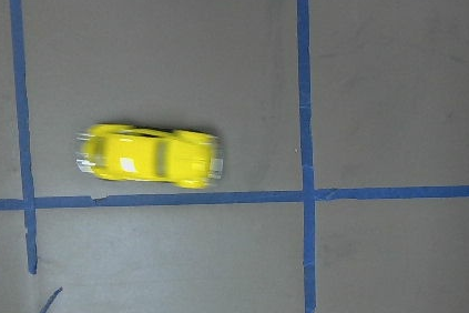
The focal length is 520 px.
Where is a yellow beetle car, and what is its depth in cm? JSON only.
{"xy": [184, 159], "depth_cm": 43.7}
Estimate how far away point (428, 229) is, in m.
0.463
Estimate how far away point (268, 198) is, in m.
0.458
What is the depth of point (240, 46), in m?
0.443
